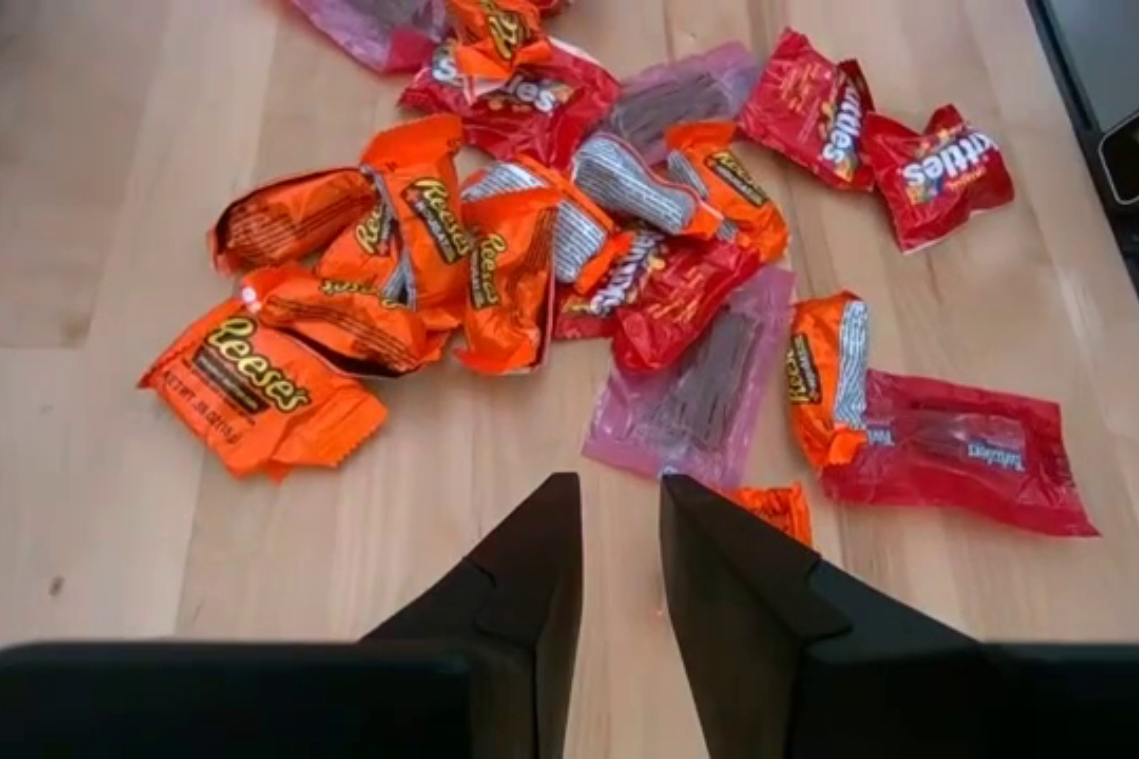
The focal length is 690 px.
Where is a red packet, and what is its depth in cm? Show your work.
Pixel: (946, 182)
Edge pixels: (881, 187), (996, 147)
Size in pixels = √((996 - 881)² + (187 - 147)²) = 122 px
Physical size ≈ 5.9 cm
Depth = focal length · physical size / size in pixels = 690 · 5.9 / 122 = 33.4 cm
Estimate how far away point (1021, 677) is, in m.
0.04
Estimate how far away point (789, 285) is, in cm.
29.9
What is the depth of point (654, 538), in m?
0.25
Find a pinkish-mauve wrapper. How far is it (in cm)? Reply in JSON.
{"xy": [635, 441], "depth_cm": 26.4}
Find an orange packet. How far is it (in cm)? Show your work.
Pixel: (279, 414)
Edge pixels: (190, 329), (335, 464)
Size in pixels = √((335 - 190)² + (464 - 329)²) = 198 px
Physical size ≈ 6.9 cm
Depth = focal length · physical size / size in pixels = 690 · 6.9 / 198 = 24.0 cm
